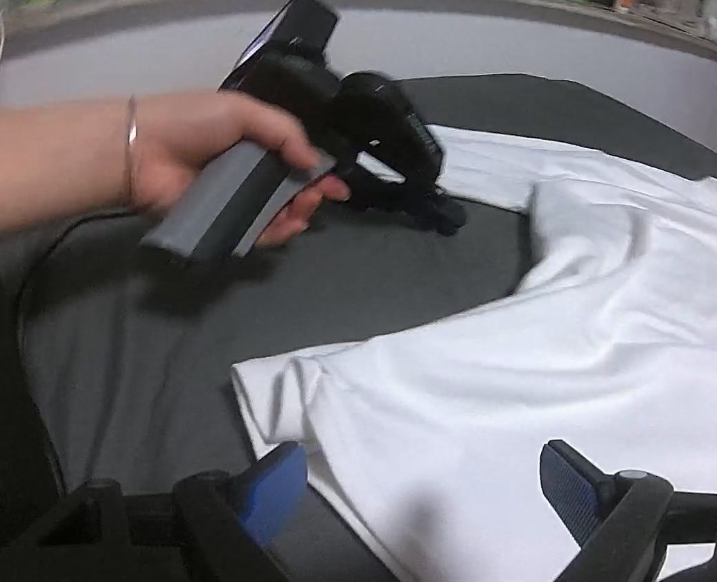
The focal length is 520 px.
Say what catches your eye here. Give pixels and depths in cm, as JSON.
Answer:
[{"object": "white shirt", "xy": [658, 320], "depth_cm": 32.1}]

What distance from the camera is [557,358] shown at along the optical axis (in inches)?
11.23

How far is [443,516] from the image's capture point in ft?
0.668

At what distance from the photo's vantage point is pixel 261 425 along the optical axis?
0.238 metres

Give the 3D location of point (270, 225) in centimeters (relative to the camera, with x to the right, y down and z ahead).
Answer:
(-5.2, -3.8, 29.7)

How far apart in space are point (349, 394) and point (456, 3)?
69.2cm

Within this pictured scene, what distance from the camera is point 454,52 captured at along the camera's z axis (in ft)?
2.502

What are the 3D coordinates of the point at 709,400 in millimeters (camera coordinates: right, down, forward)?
(217, 65, 260)

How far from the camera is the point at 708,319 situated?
1.071 ft

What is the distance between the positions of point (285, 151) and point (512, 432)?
188 millimetres

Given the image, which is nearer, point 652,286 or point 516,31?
point 652,286

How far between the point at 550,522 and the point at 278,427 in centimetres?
13.3

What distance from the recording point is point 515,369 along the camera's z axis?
27.6 centimetres

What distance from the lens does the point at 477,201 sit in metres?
0.435

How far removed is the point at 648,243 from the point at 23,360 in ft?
1.573

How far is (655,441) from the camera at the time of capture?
23.7 cm

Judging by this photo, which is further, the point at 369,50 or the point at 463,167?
the point at 369,50

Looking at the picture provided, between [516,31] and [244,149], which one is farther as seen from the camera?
[516,31]
